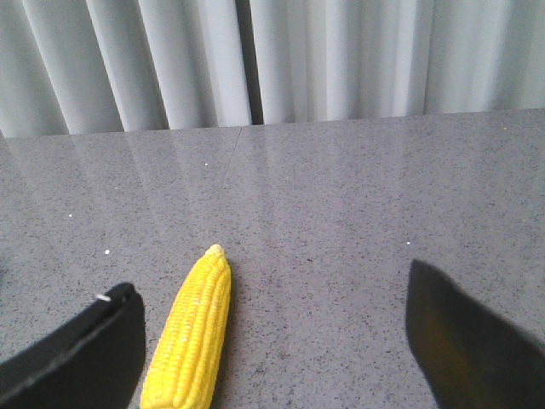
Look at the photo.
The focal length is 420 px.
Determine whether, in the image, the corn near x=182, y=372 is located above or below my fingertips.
below
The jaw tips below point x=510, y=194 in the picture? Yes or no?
yes
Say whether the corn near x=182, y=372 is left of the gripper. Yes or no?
yes
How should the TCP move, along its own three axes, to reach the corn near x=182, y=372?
63 mm left, 143 mm down, 128 mm forward
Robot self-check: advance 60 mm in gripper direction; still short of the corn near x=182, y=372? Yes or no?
yes
